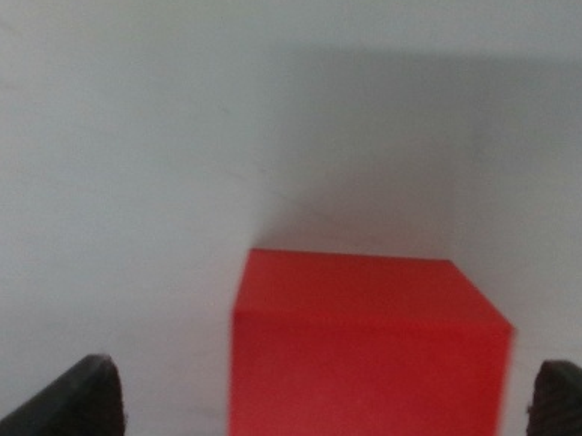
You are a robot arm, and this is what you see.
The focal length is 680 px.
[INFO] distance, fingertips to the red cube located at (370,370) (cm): 1.3
